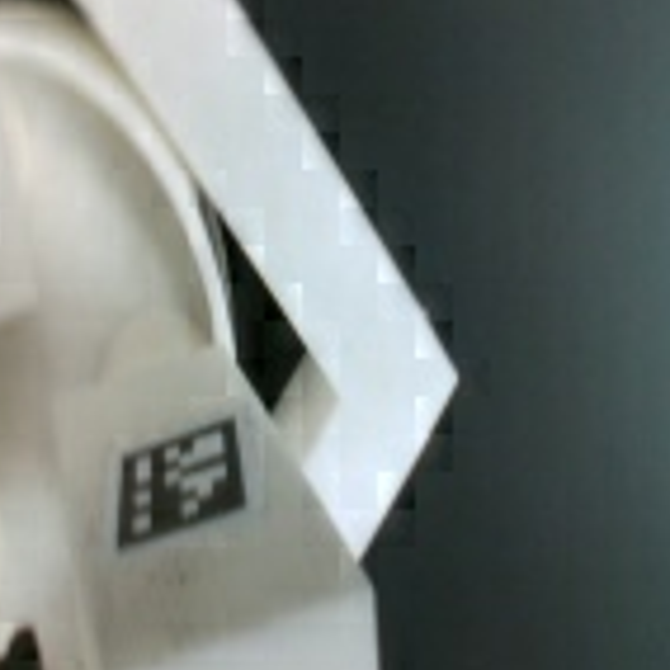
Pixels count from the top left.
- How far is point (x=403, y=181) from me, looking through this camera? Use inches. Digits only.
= 7.6
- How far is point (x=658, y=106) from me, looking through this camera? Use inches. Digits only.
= 7.9
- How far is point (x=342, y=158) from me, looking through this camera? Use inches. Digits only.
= 7.4
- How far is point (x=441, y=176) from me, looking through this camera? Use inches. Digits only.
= 7.6
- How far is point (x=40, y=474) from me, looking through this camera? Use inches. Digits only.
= 7.0
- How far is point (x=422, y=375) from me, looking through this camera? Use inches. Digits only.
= 6.7
